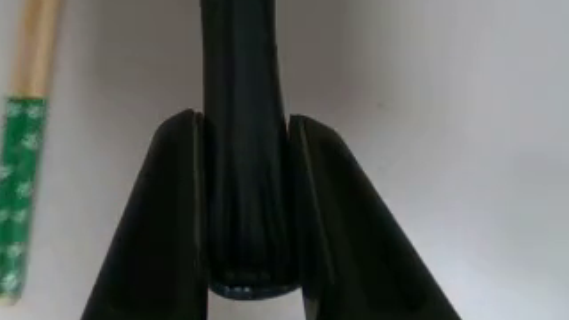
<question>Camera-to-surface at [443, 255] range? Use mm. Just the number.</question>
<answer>229</answer>
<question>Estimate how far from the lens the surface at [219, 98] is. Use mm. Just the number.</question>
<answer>123</answer>
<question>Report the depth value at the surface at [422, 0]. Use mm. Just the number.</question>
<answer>221</answer>
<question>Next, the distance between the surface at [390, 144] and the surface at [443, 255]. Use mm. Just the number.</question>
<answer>46</answer>
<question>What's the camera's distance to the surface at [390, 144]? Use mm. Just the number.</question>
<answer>226</answer>
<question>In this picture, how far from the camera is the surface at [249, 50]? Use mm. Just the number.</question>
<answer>125</answer>
